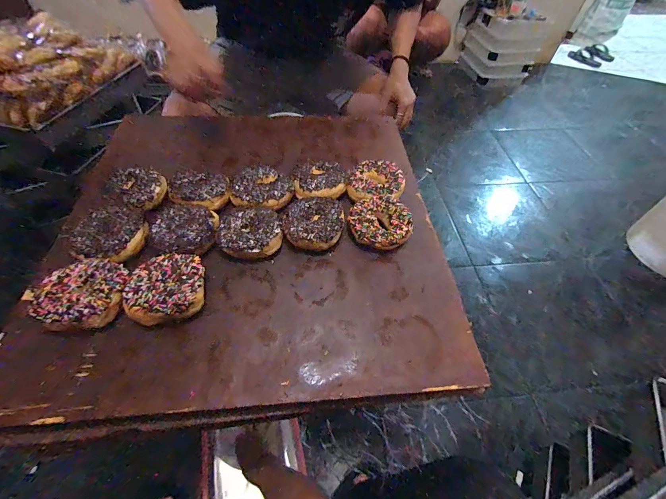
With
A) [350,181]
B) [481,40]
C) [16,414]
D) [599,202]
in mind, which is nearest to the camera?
[16,414]

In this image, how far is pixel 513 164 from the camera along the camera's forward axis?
1.358 meters

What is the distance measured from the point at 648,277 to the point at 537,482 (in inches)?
30.94

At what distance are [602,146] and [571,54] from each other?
3.454ft

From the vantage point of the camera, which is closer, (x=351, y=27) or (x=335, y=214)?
(x=335, y=214)

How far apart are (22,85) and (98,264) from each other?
0.584 m

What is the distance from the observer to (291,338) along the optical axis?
380mm

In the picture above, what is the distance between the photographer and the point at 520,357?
828 mm

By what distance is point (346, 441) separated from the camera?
71.0 centimetres

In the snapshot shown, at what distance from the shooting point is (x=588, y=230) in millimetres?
1093

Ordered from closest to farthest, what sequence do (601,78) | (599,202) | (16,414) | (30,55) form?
(16,414) < (30,55) < (599,202) < (601,78)

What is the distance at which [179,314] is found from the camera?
14.59 inches

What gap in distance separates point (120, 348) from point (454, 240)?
1.006 m

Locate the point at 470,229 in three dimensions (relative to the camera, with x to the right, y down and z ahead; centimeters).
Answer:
(50.2, -7.5, 111.8)

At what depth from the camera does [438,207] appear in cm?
117.3

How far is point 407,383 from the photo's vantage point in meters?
0.354

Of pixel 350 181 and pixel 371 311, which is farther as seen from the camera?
pixel 350 181

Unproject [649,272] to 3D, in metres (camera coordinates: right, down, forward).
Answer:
(1.017, 0.075, 0.986)

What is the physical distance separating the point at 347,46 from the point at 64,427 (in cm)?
95.4

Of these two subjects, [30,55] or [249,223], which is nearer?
[249,223]

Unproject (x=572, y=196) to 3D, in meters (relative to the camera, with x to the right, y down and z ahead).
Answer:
(0.965, -0.213, 1.234)

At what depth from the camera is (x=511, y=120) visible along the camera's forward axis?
1.622m

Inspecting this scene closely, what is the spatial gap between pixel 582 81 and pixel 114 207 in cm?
270.5
